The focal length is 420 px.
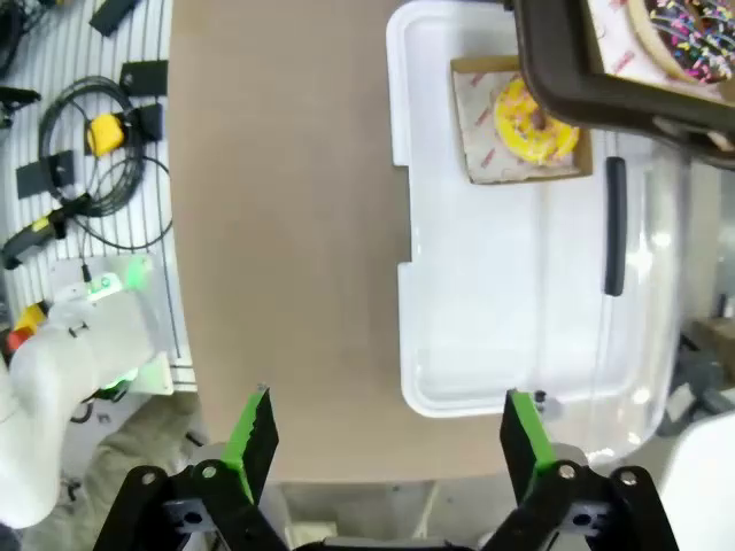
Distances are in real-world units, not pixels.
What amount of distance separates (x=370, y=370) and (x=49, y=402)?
38.7cm

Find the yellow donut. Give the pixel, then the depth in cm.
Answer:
(533,123), 37.9 cm

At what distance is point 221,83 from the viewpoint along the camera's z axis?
403 mm

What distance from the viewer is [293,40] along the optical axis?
392 millimetres

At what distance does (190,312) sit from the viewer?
0.464m

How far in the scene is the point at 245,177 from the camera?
0.428 m

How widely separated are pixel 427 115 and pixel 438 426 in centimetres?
36.4

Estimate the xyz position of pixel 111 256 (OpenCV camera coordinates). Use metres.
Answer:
(-0.416, -0.047, 0.586)

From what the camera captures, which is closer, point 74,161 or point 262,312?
point 262,312

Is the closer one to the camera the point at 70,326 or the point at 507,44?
the point at 507,44

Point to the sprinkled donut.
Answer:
[689,29]

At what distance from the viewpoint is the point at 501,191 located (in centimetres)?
42.0

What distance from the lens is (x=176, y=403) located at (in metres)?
1.277

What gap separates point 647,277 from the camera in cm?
42.8

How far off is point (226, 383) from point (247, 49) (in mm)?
394

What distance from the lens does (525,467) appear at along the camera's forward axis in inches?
4.09

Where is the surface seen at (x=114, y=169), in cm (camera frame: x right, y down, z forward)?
(-40.2, -18.4, 55.5)

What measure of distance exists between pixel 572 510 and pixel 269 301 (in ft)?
1.355

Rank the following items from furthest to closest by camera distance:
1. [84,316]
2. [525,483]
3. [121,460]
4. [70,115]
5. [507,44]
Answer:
[121,460] > [70,115] > [84,316] > [507,44] > [525,483]
